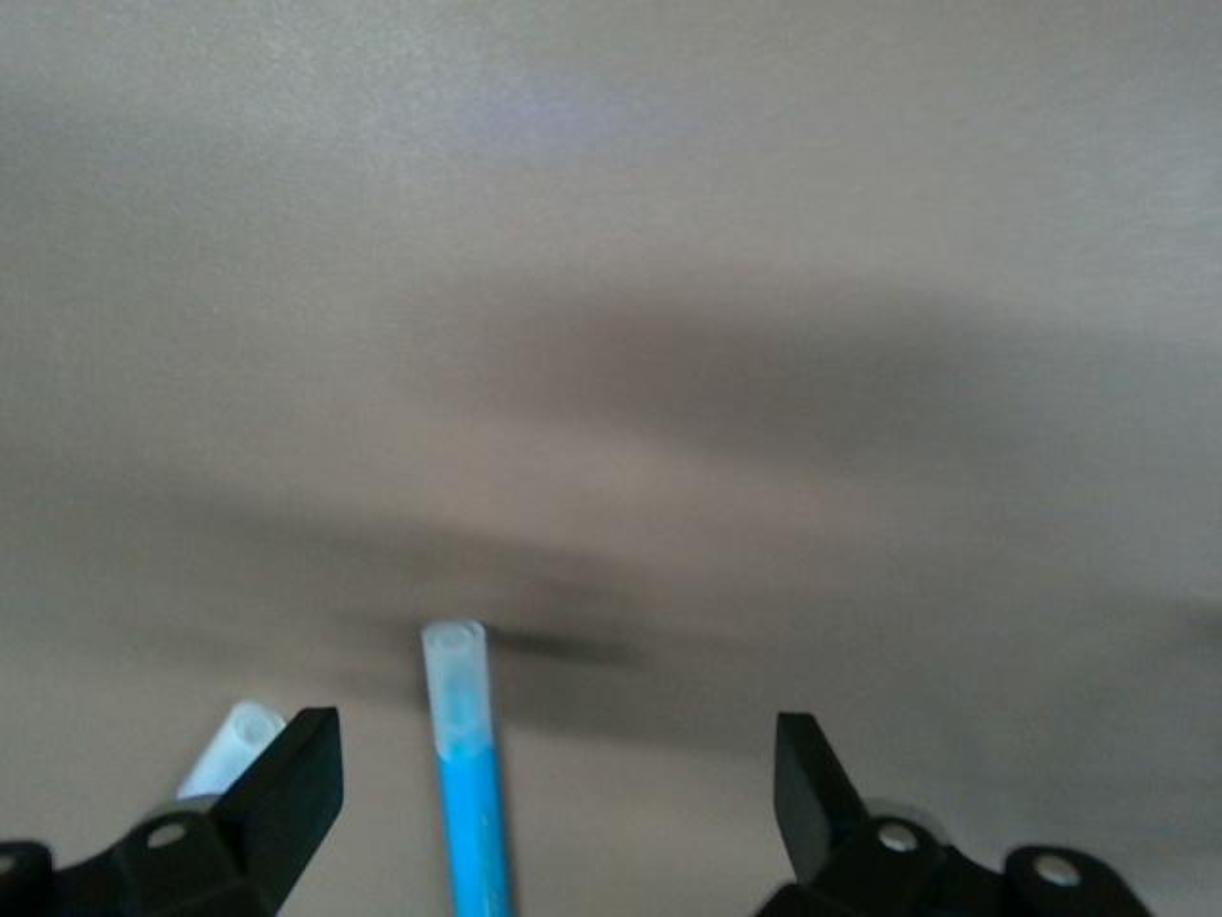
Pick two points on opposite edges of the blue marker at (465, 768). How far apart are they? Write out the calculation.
Physical size: about 1.5 cm
Edges: (440, 771), (495, 766)
Size in the image = sqrt((495 - 440)^2 + (771 - 766)^2) = 55 px
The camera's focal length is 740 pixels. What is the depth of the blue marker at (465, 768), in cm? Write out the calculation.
Distance = focal length * physical size / size in the image = 740 * 1.5 / 55 = 20.2 cm
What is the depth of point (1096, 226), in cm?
15.3
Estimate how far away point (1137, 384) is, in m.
0.164
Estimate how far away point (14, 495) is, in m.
0.179
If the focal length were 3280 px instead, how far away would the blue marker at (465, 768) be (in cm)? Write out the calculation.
Distance = focal length * physical size / size in the image = 3280 * 1.5 / 55 = 89.5 cm
